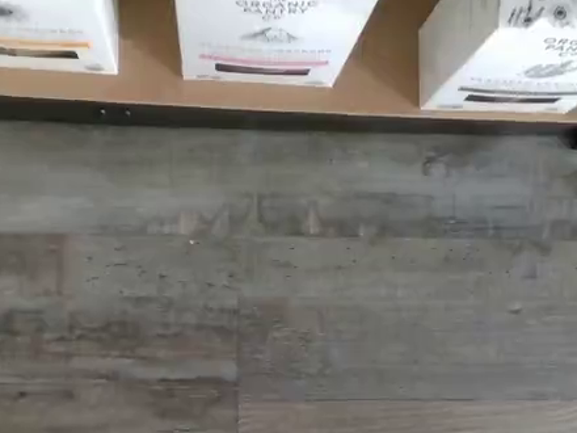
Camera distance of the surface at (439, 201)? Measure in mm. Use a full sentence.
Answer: The surface at (439, 201) has a depth from the camera of 713 mm.
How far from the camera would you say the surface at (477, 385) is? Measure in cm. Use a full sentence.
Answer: From the lens, the surface at (477, 385) is about 69.0 cm away.
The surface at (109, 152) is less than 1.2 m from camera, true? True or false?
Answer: true
